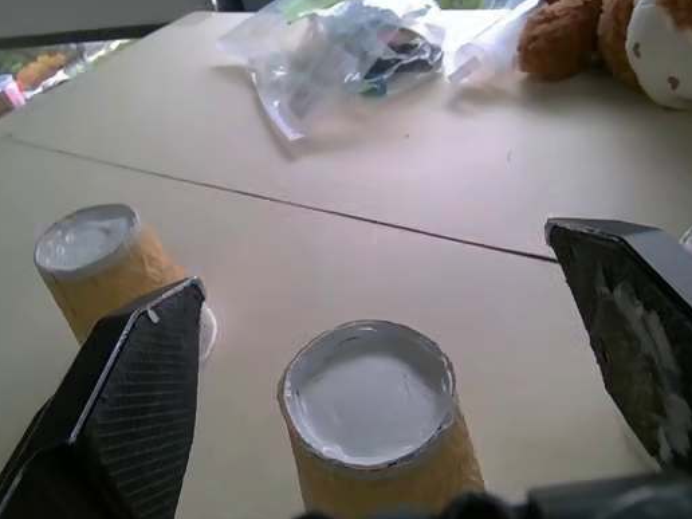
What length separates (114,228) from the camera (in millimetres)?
241

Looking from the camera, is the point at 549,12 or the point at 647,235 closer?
the point at 647,235

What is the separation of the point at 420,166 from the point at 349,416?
264 mm

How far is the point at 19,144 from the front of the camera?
490 mm

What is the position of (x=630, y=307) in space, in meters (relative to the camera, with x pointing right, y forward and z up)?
(0.039, 0.074, -0.007)

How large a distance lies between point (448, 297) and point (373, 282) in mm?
40

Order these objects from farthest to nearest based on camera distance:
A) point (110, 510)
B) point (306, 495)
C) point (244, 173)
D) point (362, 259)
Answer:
point (244, 173)
point (362, 259)
point (306, 495)
point (110, 510)

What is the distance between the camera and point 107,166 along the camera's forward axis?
419 millimetres

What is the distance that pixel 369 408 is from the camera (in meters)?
0.129

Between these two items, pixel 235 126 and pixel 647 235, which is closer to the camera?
pixel 647 235

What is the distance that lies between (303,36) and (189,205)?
9.19 inches

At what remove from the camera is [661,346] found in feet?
0.224

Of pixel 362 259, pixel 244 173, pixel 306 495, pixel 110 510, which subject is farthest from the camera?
pixel 244 173

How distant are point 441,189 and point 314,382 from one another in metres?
0.232

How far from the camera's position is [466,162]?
0.365 metres

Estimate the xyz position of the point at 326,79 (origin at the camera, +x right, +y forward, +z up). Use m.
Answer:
(-0.017, 0.449, 0.154)

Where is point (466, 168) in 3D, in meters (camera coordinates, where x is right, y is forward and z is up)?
(0.081, 0.360, 0.062)

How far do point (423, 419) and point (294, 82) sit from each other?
1.293 feet

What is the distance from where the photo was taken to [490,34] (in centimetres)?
44.5

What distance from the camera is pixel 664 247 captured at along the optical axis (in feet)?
0.243

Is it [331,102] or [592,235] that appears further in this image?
[331,102]

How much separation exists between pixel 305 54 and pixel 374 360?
0.405 metres

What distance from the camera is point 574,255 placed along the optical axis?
9.1cm
